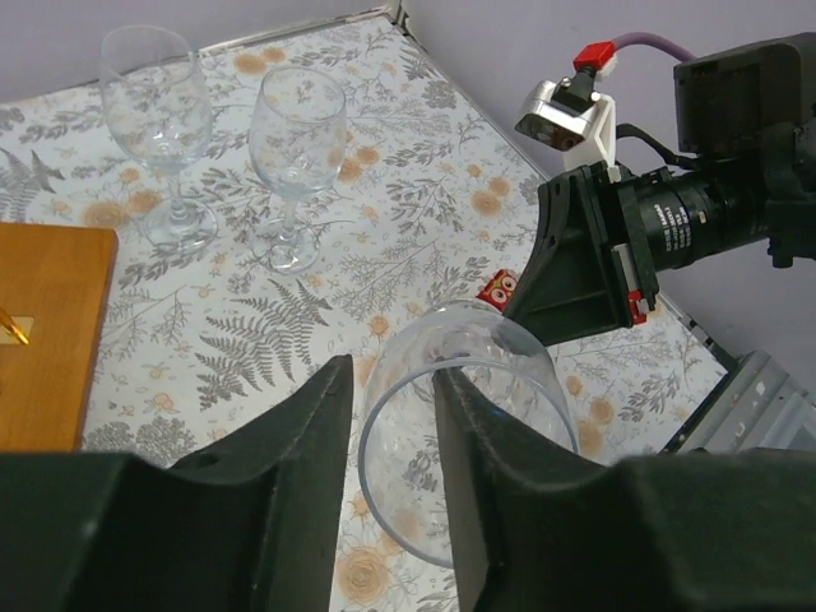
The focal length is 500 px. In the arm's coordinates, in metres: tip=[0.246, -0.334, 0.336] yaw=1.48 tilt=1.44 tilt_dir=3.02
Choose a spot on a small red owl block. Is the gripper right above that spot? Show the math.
Small red owl block: at (491, 293)
Going straight down, the gripper lands at: (291, 528)
Offset right in the image ≈ 0.185 m
Offset up in the image ≈ 0.243 m
Image right, in the arm's axes = (cos(yaw), sin(yaw)) = (cos(1.48), sin(1.48)) = (0.091, 0.996)
Image up, in the arm's axes = (-sin(yaw), cos(yaw)) = (-0.996, 0.091)
Move = offset right × image right + offset up × image up = 0.185 × (0.091, 0.996) + 0.243 × (-0.996, 0.091) = (-0.225, 0.206) m
Target = tip + move = (0.246, -0.334) + (-0.225, 0.206) = (0.021, -0.128) m
Length of the move = √((-0.225)² + 0.206²) = 0.305 m
Lined up (within 0.02 m)? 0.305 ≥ 0.02, so no
